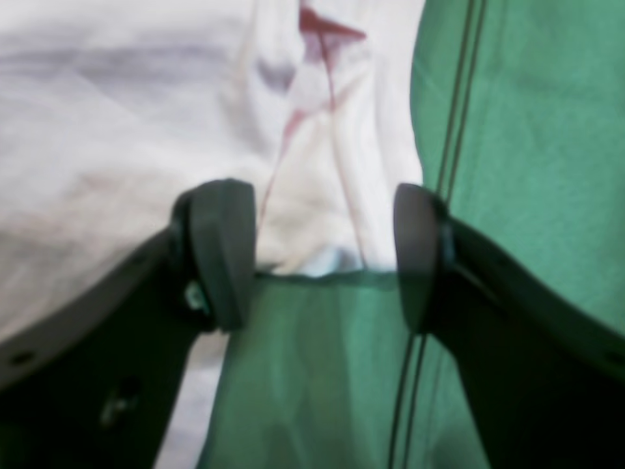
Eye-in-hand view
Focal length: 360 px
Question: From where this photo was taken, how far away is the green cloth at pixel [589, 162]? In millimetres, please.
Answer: 166 millimeters.

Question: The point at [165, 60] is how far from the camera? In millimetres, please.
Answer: 162 millimeters.

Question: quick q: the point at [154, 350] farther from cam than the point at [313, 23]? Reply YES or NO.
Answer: NO.

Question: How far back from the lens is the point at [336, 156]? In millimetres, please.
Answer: 164 millimeters.

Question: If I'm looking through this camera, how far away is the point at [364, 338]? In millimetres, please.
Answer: 171 millimeters.

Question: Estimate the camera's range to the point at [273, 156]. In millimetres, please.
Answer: 164 millimeters.

